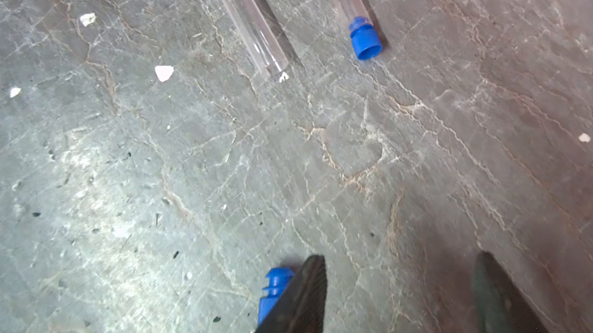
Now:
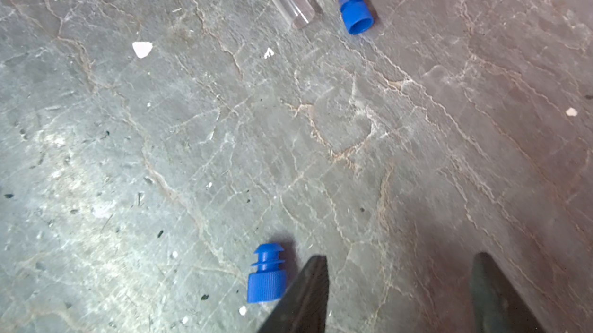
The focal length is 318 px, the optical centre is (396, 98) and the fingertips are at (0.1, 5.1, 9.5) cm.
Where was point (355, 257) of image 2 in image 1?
[365, 282]
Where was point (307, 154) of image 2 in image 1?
[319, 177]
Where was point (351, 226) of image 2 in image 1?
[360, 251]
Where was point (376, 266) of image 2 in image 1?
[385, 293]
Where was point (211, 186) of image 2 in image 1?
[226, 208]
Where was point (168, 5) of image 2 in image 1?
[189, 31]
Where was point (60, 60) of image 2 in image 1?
[87, 83]
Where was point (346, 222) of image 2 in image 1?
[356, 246]
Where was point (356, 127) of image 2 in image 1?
[367, 151]
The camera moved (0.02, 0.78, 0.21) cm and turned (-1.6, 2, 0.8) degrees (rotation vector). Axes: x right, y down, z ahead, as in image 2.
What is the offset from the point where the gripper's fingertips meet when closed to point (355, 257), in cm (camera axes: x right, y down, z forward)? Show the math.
Match in image 1: (365, 282)
Lens distortion: small
With the camera's turn undone = (365, 282) rotated by (1.6, -2, -0.8) degrees = (357, 271)
Parallax in y = 271 − 257 = 14 px
Pixels from centre = 271 − 98 = 173 px
Depth = (focal length × move down − pixels from centre × move ahead) ÷ parallax = (318 × 0.78 − 173 × 0.21) ÷ 14 = (248.04 − 36.33) ÷ 14 = 211.71 ÷ 14 = 15.1 cm
Right of the camera ≈ -1.9 cm
Down from the camera ≈ 7.1 cm
Offset = (right, down, depth) − fingertips = (-1.9, 7.1, 15.1) − (0.1, 5.1, 9.5) = (-2.0, 2.0, 5.6) cm
Between the fingers? no
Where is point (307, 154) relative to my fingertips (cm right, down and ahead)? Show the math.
Match in image 1: (319, 177)
Lens distortion: small
With the camera's turn undone = (319, 177) rotated by (1.6, -2, -0.8) degrees = (309, 169)
Parallax in y = 169 − 154 = 15 px
Pixels from centre = 169 − 98 = 71 px
Depth = (focal length × move down − pixels from centre × move ahead) ÷ parallax = (318 × 0.78 − 71 × 0.21) ÷ 15 = (248.04 − 14.91) ÷ 15 = 233.13 ÷ 15 = 15.5 cm
Right of the camera ≈ -4.3 cm
Down from the camera ≈ 2.5 cm
Offset = (right, down, depth) − fingertips = (-4.3, 2.5, 15.5) − (0.1, 5.1, 9.5) = (-4.4, -2.6, 6.0) cm
Between the fingers? no
